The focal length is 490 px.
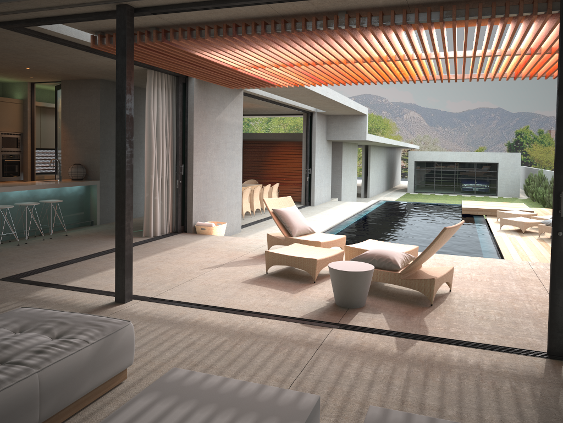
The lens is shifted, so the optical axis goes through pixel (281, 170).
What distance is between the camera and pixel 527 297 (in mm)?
5356

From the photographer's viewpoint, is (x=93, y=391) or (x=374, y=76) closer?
(x=93, y=391)

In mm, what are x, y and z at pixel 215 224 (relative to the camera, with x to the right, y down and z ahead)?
(-1311, 1083, 9696)

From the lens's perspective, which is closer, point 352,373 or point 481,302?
point 352,373

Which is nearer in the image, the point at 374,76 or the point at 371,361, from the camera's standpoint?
the point at 371,361

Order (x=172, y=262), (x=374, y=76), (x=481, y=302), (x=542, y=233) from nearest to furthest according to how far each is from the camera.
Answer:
(x=481, y=302), (x=172, y=262), (x=374, y=76), (x=542, y=233)

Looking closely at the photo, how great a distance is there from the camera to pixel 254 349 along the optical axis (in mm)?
3775

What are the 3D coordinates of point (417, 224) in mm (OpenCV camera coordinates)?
(3614, 1441, 12903)

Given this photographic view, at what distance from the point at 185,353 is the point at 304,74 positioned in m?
4.98

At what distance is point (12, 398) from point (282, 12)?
3.98 metres

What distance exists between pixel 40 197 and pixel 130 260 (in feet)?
15.5

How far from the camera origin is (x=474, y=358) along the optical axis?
12.0ft

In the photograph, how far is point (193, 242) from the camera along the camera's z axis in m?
8.29

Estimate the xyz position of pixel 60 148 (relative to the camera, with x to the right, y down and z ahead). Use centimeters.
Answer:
(-490, -48, 1076)

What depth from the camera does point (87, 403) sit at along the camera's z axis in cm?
288

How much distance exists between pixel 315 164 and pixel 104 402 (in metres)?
14.3

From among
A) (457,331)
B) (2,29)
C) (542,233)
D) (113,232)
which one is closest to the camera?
(457,331)

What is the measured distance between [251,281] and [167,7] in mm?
3196

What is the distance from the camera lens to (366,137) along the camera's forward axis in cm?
1776

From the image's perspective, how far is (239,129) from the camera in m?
11.0

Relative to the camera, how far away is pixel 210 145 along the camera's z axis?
31.9 feet

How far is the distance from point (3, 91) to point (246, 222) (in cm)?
632

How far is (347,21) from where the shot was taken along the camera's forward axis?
479 cm
